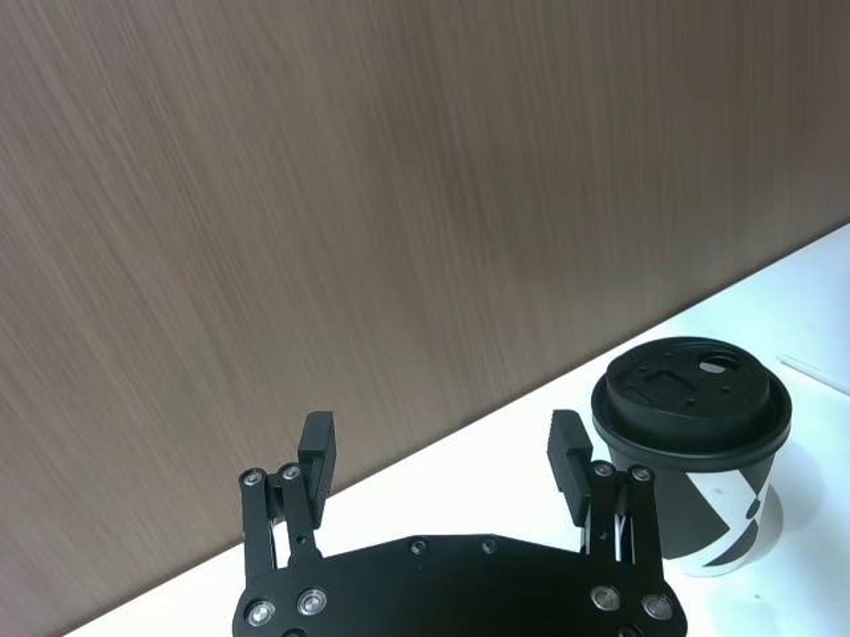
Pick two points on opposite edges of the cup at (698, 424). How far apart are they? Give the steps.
Real span: about 10.7 cm
Endpoints: (653, 341), (757, 533)
Span in pixels = sqrt((757 - 653)^2 + (533 - 341)^2) = 218 px
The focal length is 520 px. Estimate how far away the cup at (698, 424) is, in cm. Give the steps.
Depth = focal length * real span / span in pixels = 520 * 10.7 / 218 = 25.5 cm
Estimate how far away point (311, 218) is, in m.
0.337
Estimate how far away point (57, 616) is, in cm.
34.4
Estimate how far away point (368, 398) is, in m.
0.395
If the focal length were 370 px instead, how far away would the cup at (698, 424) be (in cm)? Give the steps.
Depth = focal length * real span / span in pixels = 370 * 10.7 / 218 = 18.2 cm
